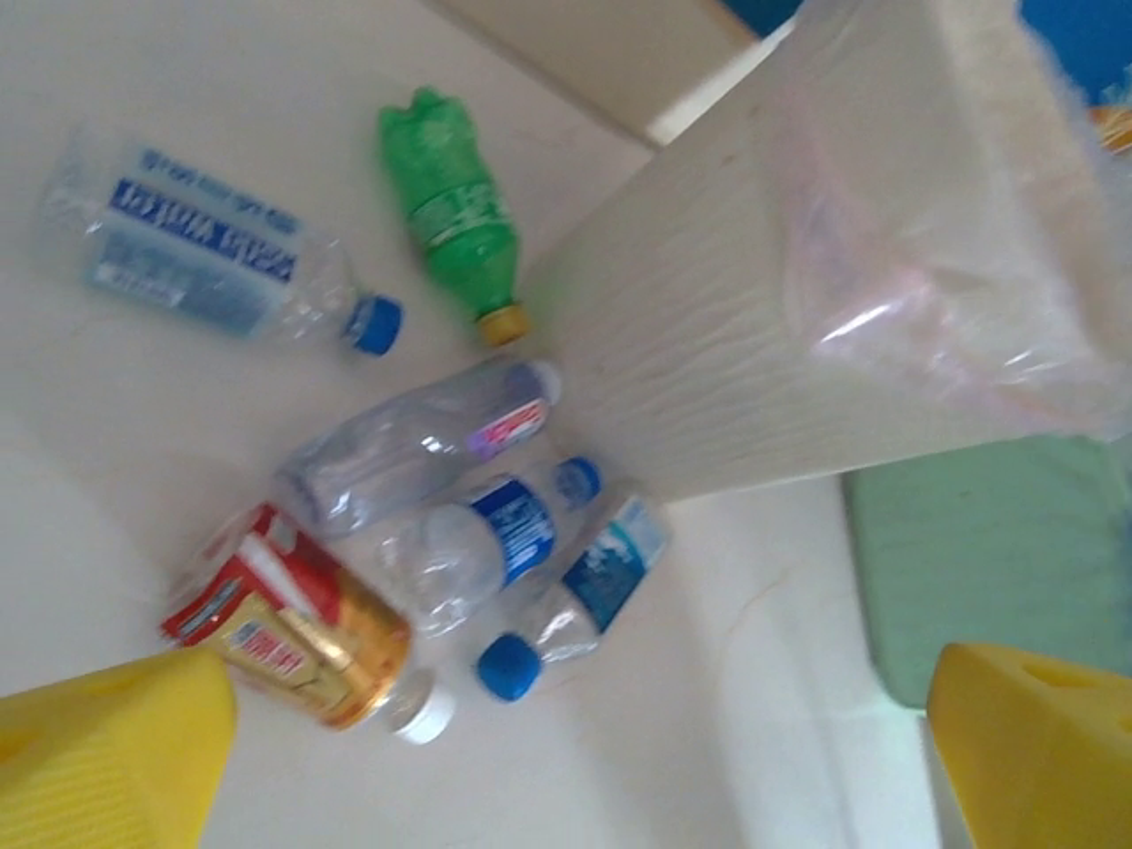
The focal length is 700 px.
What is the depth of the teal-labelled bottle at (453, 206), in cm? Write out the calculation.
Physical size ≈ 15.5 cm
Edges: (411, 104), (510, 340)
Size in the image = √((510 - 411)² + (340 - 104)²) = 256 px
Distance = focal length · physical size / size in the image = 700 · 15.5 / 256 = 42.4 cm
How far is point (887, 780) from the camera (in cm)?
61.5
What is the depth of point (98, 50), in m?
0.353
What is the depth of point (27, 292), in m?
0.301
